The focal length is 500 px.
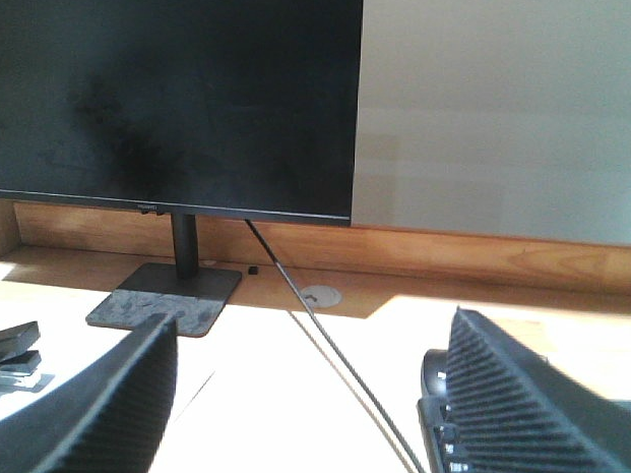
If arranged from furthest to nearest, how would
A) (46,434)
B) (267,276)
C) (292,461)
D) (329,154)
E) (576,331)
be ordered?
(267,276) → (576,331) → (329,154) → (292,461) → (46,434)

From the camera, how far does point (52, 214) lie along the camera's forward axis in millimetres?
906

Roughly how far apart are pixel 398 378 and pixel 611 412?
551 millimetres

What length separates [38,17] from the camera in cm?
59.7

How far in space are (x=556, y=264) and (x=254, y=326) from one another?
478 millimetres

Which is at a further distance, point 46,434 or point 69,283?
point 69,283

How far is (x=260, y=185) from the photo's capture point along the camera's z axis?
24.84 inches

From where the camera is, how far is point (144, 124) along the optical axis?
62.8 centimetres

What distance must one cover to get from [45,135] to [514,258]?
0.70m

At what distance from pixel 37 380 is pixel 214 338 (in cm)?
20.6

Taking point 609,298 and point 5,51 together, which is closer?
point 5,51

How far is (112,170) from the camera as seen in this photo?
65.8 centimetres

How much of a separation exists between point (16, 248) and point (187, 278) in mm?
360

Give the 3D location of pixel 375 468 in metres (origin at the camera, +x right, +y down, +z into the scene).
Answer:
(0.057, 0.220, 0.489)

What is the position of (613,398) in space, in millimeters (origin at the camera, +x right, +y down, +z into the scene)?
(338, 184, 584)

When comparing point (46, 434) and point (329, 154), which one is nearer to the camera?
point (46, 434)

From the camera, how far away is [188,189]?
65.0 cm

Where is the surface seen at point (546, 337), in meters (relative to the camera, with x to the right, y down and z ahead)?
(0.312, 0.136, 0.692)

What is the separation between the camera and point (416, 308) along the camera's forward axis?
75.2 centimetres

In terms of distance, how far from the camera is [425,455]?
500 millimetres

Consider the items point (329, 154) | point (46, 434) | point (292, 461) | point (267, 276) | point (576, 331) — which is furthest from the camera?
point (267, 276)

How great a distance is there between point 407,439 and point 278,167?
1.106 ft

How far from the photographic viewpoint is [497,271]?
32.20 inches
